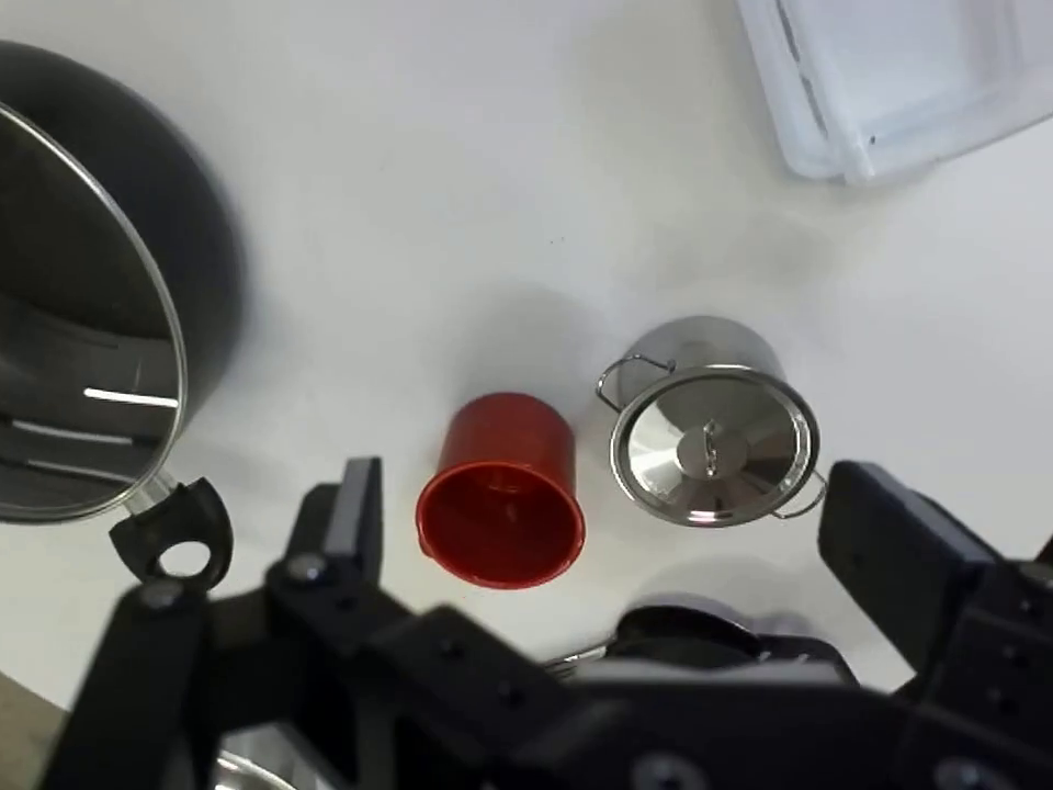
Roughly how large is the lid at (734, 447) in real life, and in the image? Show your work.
Actual size ≈ 9.8 cm
Edge pixels: (612, 447), (816, 447)
Size in the image = 816 − 612 = 204 px
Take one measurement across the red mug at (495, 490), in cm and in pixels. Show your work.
Actual size ≈ 11.3 cm
Edge pixels: (484, 396), (508, 588)
Size in the image = √((508 − 484)² + (588 − 396)²) = 193 px
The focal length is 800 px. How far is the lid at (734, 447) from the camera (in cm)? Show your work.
Distance from the camera = focal length × actual size ÷ size in the image = 800 × 9.8 ÷ 204 = 38.4 cm
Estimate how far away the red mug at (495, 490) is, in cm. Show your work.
Distance from the camera = focal length × actual size ÷ size in the image = 800 × 11.3 ÷ 193 = 46.8 cm
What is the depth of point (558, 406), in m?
0.490
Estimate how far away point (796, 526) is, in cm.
50.8
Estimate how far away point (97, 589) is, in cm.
65.5
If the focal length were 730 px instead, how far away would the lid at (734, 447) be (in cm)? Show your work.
Distance from the camera = focal length × actual size ÷ size in the image = 730 × 9.8 ÷ 204 = 35.1 cm
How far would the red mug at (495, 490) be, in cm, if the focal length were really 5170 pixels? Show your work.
Distance from the camera = focal length × actual size ÷ size in the image = 5170 × 11.3 ÷ 193 = 302.7 cm
